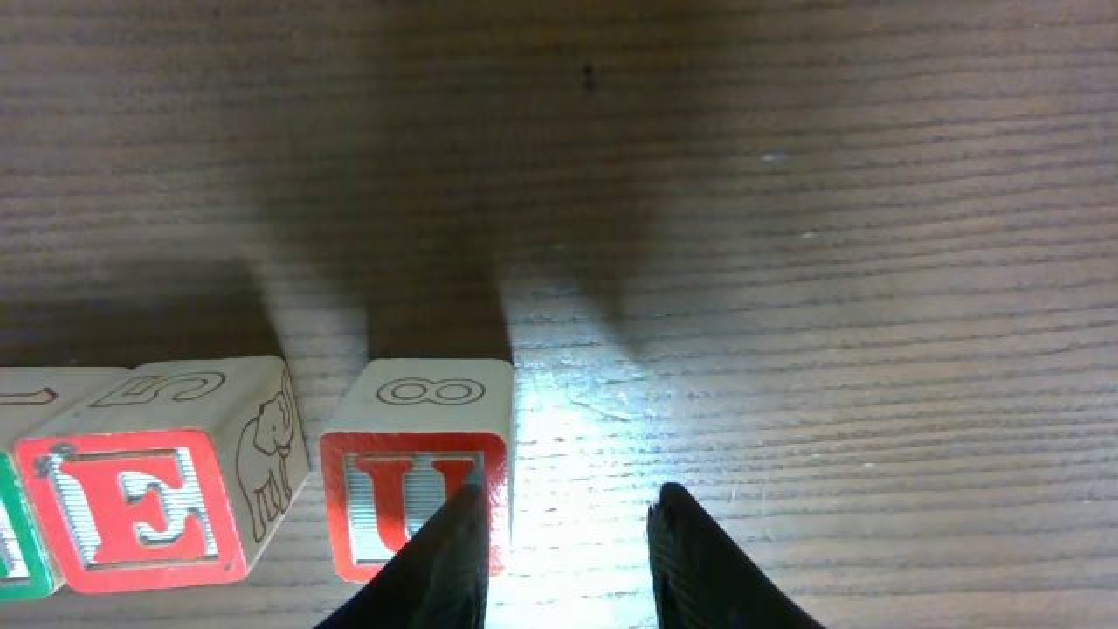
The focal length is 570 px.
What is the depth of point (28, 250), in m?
0.106
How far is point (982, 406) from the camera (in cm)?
12.8
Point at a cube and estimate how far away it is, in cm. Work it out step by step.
Location: (416, 437)
Endpoints: (324, 470), (509, 470)
Size in the image = 509 - 324 = 185 px
Actual size: about 3.0 cm
Depth = focal length * actual size / size in the image = 570 * 3.0 / 185 = 9.2 cm
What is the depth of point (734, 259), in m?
0.114
